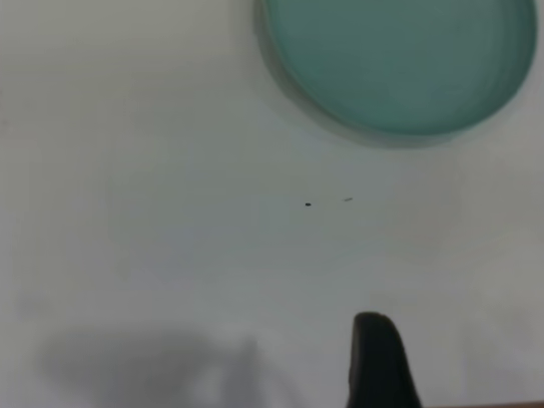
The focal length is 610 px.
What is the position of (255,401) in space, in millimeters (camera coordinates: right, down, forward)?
(-10, 122, 375)

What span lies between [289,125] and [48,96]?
0.158 meters

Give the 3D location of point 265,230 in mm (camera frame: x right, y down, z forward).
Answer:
(-5, 18, 399)

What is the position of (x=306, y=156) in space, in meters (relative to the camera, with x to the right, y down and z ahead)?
(0.024, -0.033, 0.415)

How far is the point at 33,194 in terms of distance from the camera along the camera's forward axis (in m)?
0.381

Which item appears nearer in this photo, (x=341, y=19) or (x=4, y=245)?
(x=4, y=245)

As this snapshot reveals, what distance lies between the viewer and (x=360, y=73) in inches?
17.02

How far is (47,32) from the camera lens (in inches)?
16.01

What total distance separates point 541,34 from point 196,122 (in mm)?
267

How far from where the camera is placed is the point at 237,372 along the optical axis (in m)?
0.377

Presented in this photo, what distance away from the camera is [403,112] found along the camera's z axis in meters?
0.431

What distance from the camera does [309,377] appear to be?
1.259 feet

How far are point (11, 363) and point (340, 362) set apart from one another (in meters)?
0.199

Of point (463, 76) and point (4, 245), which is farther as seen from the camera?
point (463, 76)

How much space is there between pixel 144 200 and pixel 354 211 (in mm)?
139

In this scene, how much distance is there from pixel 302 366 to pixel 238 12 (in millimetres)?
245

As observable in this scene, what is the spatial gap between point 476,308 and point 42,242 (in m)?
0.283

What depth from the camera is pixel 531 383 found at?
407 millimetres

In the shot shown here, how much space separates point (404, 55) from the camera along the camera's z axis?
0.441 m

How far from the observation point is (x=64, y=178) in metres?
0.387
